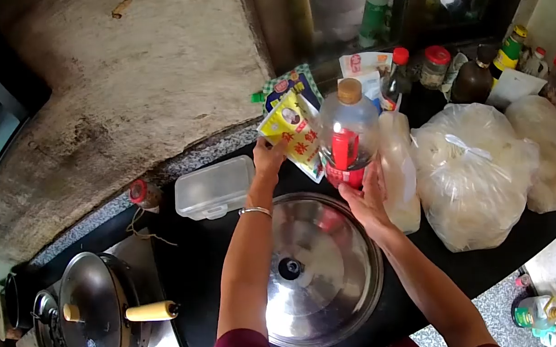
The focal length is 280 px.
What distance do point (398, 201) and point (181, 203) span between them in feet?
1.608

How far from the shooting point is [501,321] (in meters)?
0.925

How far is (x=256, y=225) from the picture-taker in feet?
1.439

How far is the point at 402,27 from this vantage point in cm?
55.5

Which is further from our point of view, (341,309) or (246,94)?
(246,94)

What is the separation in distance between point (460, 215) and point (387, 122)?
0.841 feet

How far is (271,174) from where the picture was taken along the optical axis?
0.502 meters

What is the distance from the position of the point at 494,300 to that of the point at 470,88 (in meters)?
1.155

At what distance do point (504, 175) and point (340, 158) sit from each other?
29.5 cm

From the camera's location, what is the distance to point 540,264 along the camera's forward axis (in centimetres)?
83.8

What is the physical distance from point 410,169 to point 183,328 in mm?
634

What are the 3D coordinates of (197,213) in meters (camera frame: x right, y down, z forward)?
(-0.192, 0.089, 0.631)

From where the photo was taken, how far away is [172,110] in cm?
58.3

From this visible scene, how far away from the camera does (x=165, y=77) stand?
498 millimetres

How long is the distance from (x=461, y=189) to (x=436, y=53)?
0.374 m

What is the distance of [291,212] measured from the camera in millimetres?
663

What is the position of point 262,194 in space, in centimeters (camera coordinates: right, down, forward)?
(-2.6, 3.5, 47.5)

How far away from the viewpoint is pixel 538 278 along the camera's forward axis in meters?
0.850

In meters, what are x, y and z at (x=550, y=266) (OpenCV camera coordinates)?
(1.209, 0.423, 0.752)
